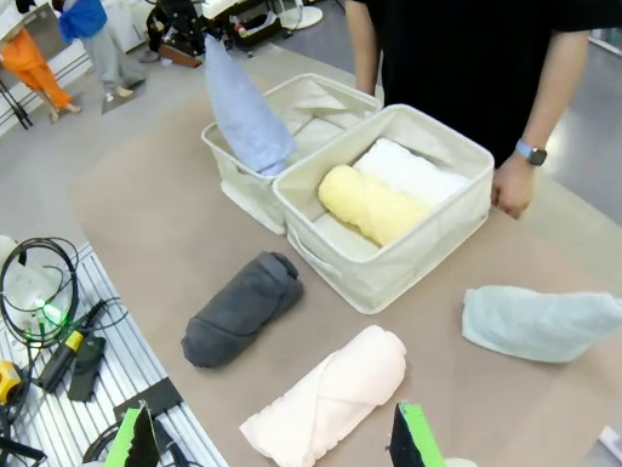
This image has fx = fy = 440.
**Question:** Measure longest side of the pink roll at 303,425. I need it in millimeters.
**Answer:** 220 mm.

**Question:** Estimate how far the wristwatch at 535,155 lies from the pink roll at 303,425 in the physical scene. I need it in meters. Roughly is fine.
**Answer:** 0.60 m.

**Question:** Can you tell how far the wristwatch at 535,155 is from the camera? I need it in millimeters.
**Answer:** 657 mm.

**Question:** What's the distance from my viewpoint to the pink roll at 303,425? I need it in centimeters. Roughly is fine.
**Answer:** 51 cm.

